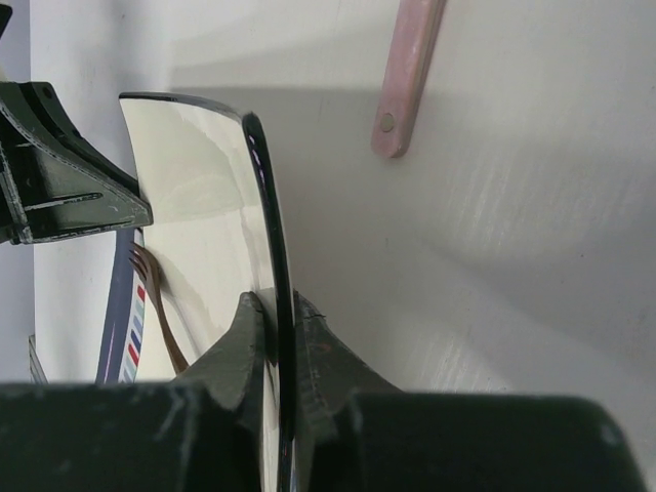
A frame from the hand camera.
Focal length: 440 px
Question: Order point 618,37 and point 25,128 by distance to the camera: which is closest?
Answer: point 618,37

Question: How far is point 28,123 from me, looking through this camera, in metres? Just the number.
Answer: 0.244

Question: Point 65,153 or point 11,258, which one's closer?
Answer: point 65,153

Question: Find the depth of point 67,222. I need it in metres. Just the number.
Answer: 0.266

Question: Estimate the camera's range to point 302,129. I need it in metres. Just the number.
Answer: 0.201

